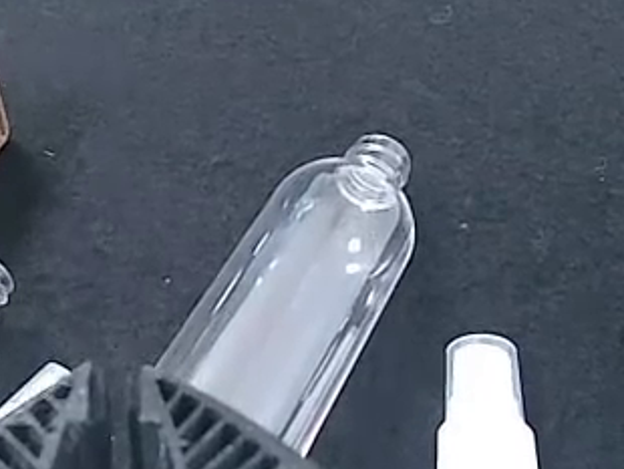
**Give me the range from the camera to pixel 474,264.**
I'd estimate 0.26 m.

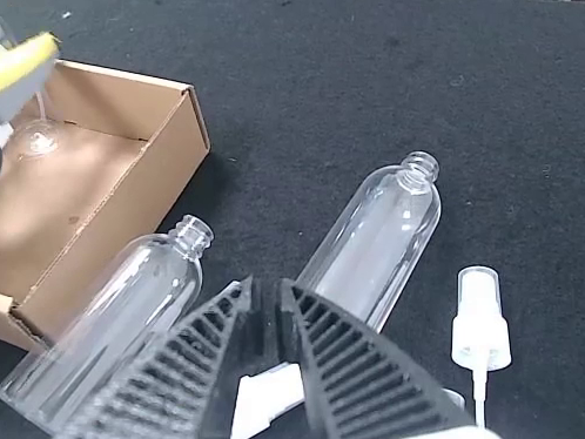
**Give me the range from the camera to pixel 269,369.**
I'd estimate 0.23 m.

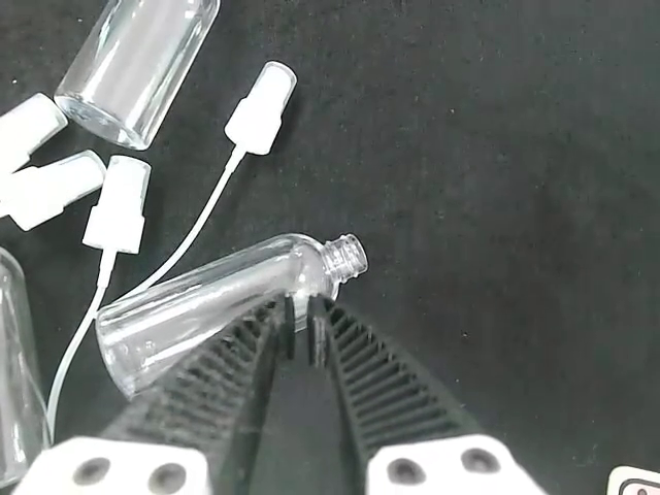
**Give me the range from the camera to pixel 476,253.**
I'd estimate 0.23 m.

